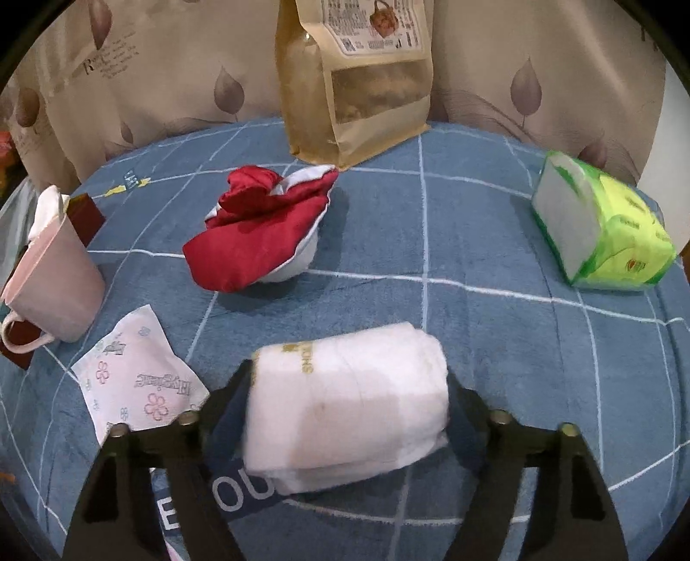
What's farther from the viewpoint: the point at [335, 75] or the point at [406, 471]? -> point at [335, 75]
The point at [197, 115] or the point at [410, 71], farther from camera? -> point at [197, 115]
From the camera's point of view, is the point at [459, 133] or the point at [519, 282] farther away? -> point at [459, 133]
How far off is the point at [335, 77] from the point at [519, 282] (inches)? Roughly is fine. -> 8
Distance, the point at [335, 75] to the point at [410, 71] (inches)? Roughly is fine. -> 4
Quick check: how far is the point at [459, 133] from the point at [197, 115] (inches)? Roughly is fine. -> 17
